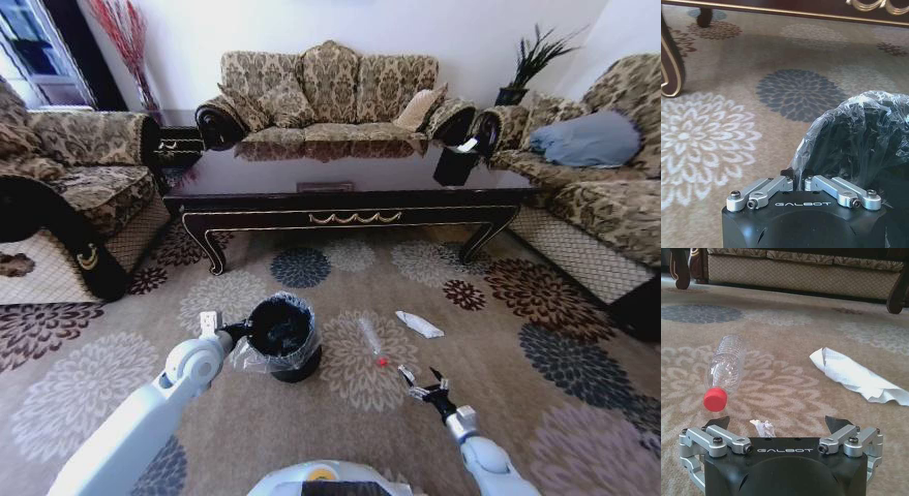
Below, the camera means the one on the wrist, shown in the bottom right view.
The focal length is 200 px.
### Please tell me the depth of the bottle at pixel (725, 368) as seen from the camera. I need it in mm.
322 millimetres.

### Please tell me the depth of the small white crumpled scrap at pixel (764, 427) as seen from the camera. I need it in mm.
274 millimetres.

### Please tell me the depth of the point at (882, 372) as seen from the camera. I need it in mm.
514 millimetres.

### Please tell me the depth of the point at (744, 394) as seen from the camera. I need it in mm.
353 millimetres.

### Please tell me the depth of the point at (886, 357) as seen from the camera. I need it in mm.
614 millimetres.

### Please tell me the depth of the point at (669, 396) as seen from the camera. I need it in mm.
319 millimetres.

